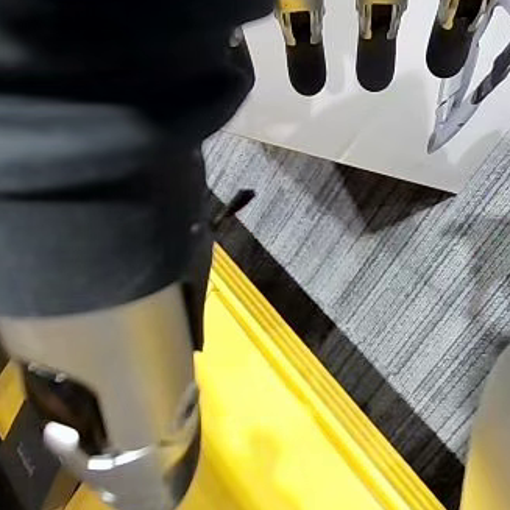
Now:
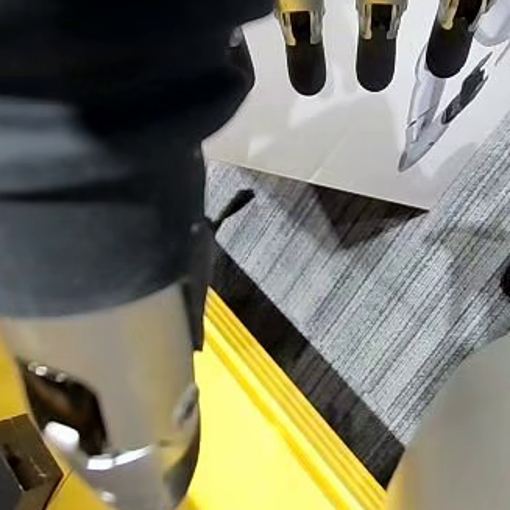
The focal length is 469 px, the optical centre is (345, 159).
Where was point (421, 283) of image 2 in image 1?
[448, 266]
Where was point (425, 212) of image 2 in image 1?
[452, 196]
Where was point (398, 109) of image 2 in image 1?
[428, 89]
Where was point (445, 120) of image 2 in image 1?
[475, 100]
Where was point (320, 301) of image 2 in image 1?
[346, 284]
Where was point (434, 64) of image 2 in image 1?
on the gripper
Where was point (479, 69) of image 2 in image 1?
out of view
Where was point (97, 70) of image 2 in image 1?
on the gripper
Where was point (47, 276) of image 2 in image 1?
on the gripper
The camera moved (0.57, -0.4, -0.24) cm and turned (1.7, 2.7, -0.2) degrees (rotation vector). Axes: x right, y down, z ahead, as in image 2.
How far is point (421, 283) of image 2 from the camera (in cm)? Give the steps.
In image 1: (448, 266)
Lens distortion: small
Corrected for the turn = (448, 266) rotated by (-1.7, -2.7, 0.2) degrees = (425, 280)
Shift in x = 425 - 421 = 4 px, too small to triangulate
Depth by eye ≈ 59.8 cm
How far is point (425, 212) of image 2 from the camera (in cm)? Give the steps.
In image 1: (452, 196)
Lens distortion: small
Corrected for the turn = (452, 196) rotated by (-1.7, -2.7, 0.2) degrees = (429, 210)
Shift in x = 429 - 425 = 4 px, too small to triangulate
Depth by eye ≈ 60.7 cm
